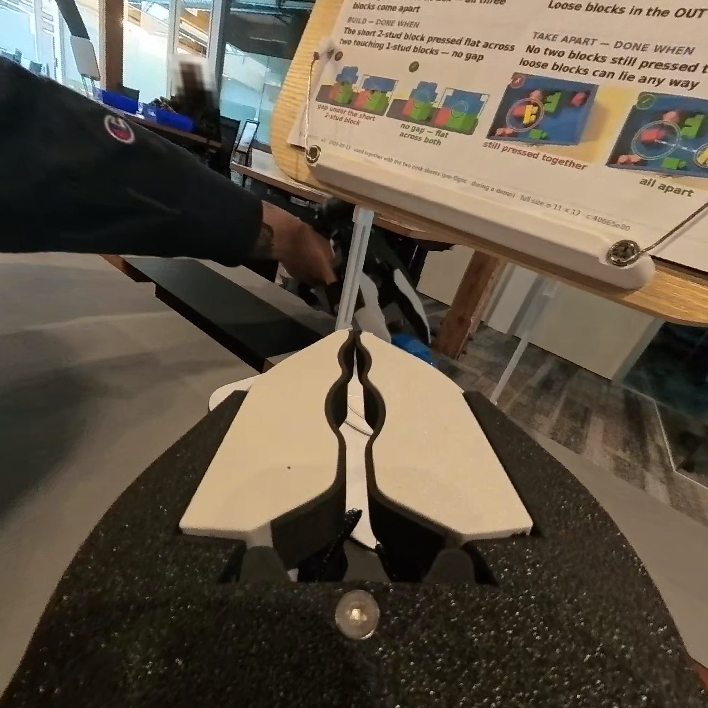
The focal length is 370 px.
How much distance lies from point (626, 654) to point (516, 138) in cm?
22.8

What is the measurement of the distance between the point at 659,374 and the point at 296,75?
387.9 centimetres

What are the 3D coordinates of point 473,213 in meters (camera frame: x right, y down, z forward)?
(0.062, -0.073, 0.191)

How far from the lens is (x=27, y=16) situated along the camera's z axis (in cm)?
471.9

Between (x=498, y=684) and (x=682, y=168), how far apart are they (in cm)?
22.1

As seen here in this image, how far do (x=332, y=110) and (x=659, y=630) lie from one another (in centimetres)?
30.7

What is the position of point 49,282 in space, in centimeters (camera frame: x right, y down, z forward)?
(-27.6, -6.4, 33.6)

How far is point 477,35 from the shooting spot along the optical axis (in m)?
0.217

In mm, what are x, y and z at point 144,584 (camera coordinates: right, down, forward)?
(-32, 35, 55)

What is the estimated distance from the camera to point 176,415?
23.2 cm

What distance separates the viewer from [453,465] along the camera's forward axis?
7.4cm

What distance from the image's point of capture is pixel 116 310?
1.069ft

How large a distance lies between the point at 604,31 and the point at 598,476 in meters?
0.307

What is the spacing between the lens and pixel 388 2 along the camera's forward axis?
0.814 ft

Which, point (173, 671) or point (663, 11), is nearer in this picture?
point (173, 671)

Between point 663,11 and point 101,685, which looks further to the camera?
point 663,11

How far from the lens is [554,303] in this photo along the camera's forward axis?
3.276 metres

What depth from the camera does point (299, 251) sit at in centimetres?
35.7

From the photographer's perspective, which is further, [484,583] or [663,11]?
[663,11]

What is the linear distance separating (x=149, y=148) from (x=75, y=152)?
45 millimetres

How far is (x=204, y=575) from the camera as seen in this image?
0.056 metres
